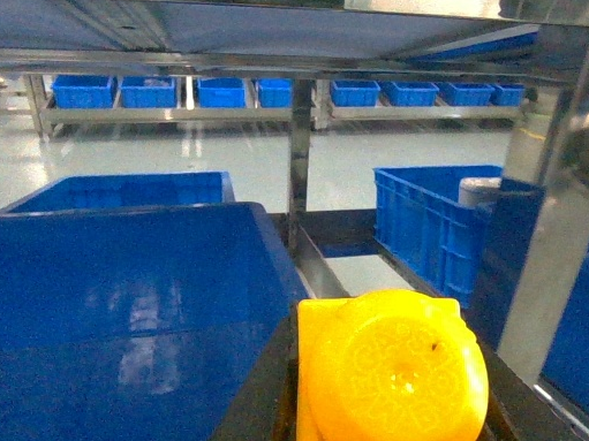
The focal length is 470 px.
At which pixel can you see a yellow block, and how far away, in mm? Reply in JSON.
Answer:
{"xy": [404, 387], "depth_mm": 63}

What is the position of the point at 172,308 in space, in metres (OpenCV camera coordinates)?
(-0.155, 0.112, 0.604)

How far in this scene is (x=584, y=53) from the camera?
0.198 meters

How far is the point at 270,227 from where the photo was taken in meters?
0.518

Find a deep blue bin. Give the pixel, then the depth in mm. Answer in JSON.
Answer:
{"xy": [122, 291], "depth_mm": 588}

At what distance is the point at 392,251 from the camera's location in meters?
0.970

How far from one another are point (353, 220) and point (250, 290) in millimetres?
540

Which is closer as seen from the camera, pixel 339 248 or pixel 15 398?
pixel 15 398

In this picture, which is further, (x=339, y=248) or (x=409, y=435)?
(x=339, y=248)

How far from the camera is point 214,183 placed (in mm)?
985

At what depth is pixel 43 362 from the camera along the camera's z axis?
56.0 cm

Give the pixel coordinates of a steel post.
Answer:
(576, 187)

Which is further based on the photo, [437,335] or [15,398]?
[15,398]

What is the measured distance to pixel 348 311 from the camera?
0.072 metres

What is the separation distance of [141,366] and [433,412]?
54.5 centimetres

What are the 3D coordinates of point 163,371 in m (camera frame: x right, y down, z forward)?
(-0.150, 0.174, 0.541)

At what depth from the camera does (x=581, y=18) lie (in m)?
0.197

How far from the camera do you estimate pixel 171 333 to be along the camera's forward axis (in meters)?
0.605

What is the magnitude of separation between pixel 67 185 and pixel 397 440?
3.269ft

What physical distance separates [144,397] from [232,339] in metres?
0.127
